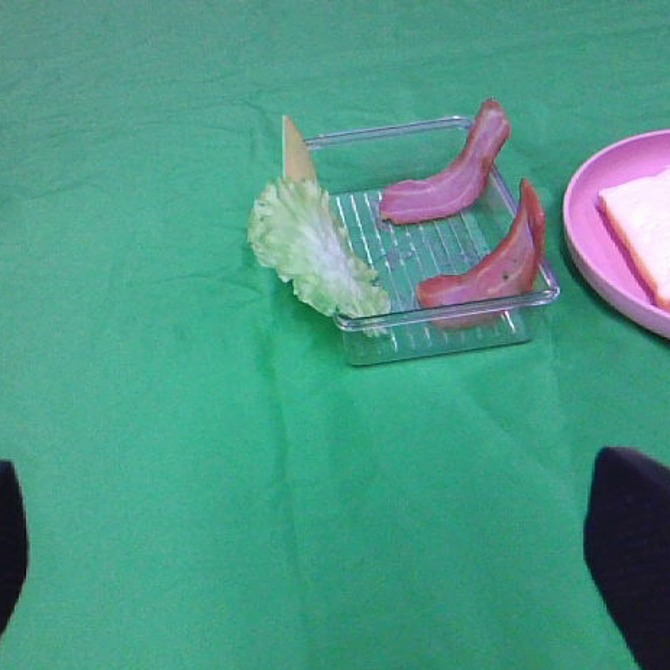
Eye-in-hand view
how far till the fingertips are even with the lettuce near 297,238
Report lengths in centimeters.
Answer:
32.4cm.
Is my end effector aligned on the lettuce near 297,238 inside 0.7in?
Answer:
No.
